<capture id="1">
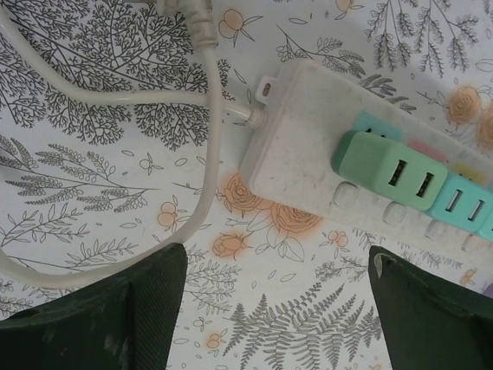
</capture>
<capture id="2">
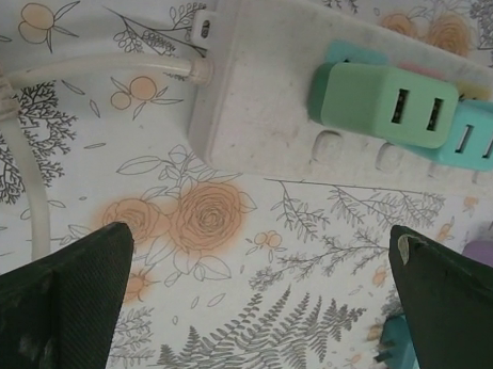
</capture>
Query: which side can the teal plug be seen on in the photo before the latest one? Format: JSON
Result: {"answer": "right"}
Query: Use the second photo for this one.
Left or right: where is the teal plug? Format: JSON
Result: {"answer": "right"}
